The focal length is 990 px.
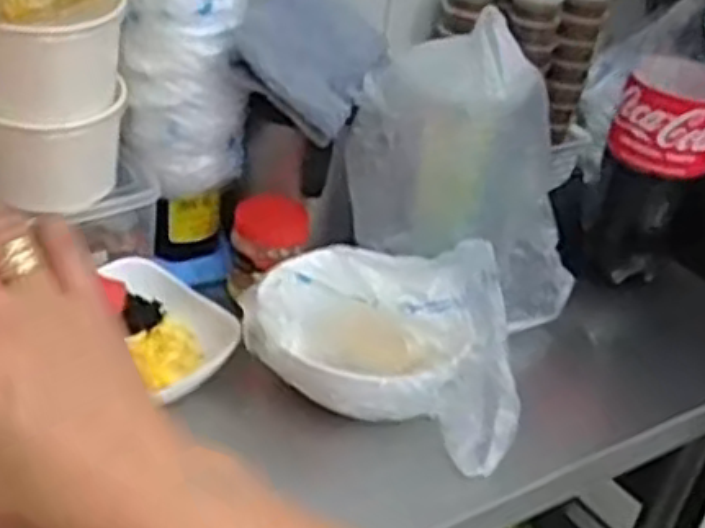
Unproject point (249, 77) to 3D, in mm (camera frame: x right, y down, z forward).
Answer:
(-83, -146, 803)

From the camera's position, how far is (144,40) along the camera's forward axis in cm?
80.1

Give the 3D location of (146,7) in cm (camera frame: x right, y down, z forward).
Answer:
(-16.3, -19.8, 79.2)

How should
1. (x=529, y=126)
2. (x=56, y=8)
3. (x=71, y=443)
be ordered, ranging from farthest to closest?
(x=529, y=126) → (x=56, y=8) → (x=71, y=443)

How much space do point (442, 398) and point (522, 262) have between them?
19.5 cm

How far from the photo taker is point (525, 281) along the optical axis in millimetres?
890

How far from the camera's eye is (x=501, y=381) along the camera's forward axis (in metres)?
0.79

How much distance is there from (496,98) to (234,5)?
0.22m

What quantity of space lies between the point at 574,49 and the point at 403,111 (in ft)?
1.08

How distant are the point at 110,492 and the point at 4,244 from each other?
0.10 meters

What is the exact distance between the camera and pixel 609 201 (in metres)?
0.98

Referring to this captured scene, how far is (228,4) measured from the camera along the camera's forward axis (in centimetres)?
80.0

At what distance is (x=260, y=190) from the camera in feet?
2.94

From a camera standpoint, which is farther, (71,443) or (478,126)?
(478,126)

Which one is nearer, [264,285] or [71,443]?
[71,443]

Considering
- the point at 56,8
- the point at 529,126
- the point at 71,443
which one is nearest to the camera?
the point at 71,443

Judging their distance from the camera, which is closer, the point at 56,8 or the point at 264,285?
the point at 56,8

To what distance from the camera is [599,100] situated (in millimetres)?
1221

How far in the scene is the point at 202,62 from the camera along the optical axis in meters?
0.81

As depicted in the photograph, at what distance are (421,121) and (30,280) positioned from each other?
51.1cm

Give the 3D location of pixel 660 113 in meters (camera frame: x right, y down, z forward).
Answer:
(0.264, -0.127, 0.894)

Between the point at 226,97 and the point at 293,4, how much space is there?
0.368 feet

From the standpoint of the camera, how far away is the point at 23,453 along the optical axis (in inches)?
11.69
